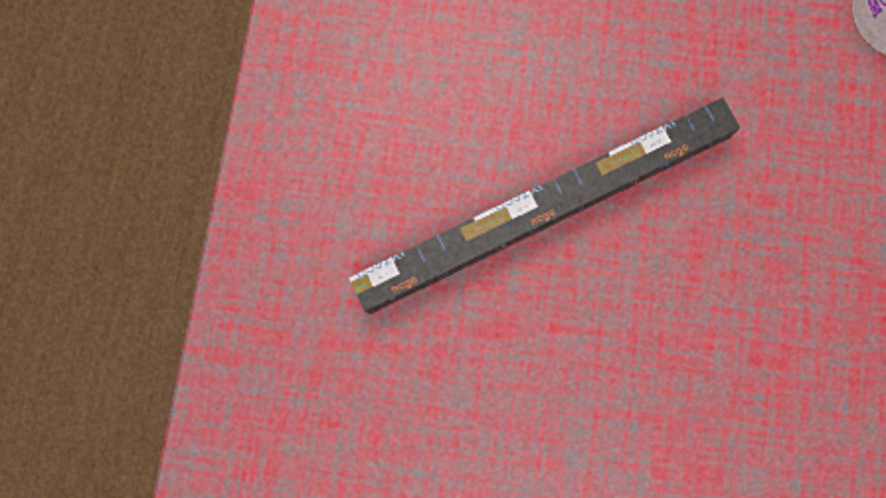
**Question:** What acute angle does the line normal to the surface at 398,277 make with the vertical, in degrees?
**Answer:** Approximately 0°

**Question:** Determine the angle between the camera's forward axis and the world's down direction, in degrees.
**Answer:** Approximately 10°

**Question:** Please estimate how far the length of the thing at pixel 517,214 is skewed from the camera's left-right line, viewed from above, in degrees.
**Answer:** Approximately 26°

